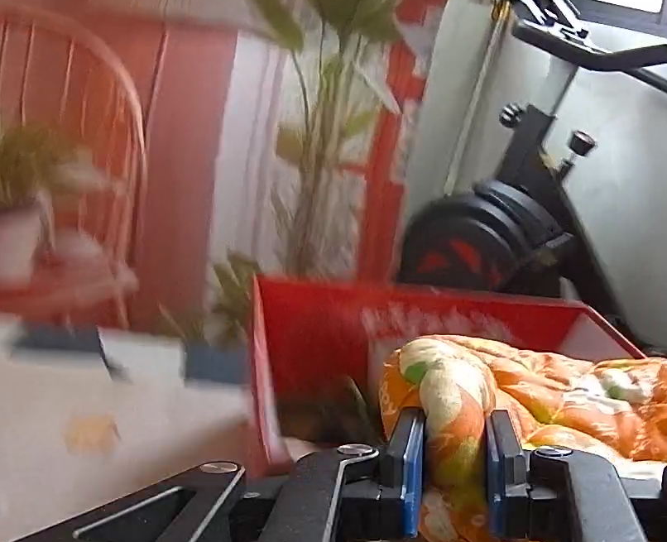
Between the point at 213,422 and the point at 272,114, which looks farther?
the point at 272,114

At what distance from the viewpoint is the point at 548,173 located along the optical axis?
41.86 inches

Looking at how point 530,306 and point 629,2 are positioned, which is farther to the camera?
point 629,2

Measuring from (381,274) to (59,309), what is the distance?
53.2 cm

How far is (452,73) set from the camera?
133.5 cm

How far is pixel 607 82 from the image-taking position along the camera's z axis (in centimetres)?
119.5

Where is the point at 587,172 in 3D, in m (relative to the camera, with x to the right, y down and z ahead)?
(0.549, -0.220, 1.259)

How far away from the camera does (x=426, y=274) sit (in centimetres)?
121.1

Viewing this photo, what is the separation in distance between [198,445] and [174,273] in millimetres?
426

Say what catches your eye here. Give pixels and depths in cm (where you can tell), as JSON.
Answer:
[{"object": "orange floral quilted cloth", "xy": [629, 396]}, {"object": "red box", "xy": [331, 338], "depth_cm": 46.9}, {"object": "exercise bike", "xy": [557, 217], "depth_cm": 106.4}]

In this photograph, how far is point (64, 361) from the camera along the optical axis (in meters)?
0.512

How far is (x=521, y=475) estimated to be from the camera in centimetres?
10.0

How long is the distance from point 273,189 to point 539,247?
0.486 m

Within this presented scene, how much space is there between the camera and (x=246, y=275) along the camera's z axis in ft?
2.926

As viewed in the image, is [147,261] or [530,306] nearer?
[530,306]

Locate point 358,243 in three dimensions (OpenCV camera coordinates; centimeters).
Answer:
(4.0, -4.4, 98.9)

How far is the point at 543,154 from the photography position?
3.549 feet

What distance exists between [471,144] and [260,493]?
140.1 cm
